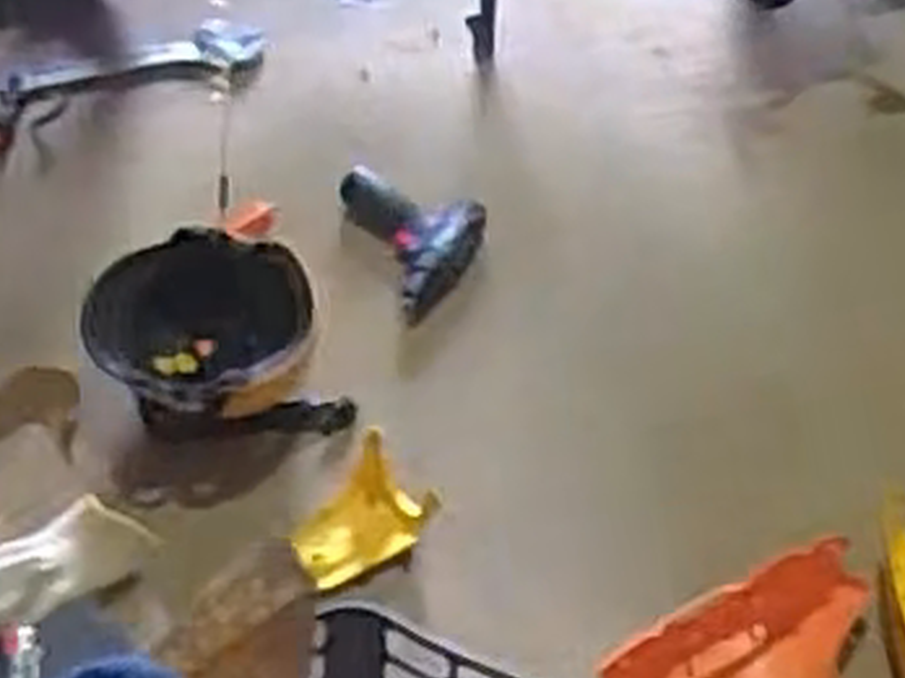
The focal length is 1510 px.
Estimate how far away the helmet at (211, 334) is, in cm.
166.8
